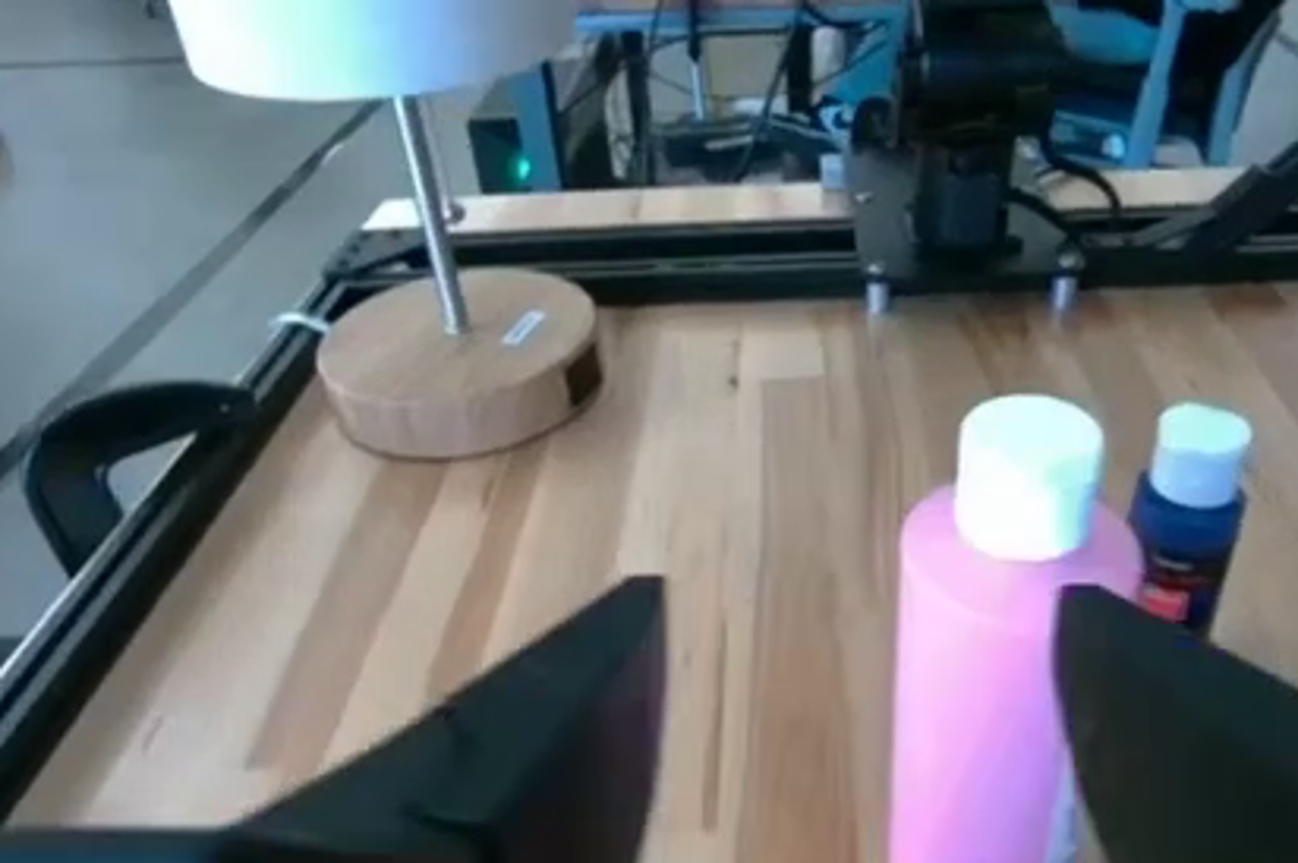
the white cap at 1034,442 depth value (cm):
19
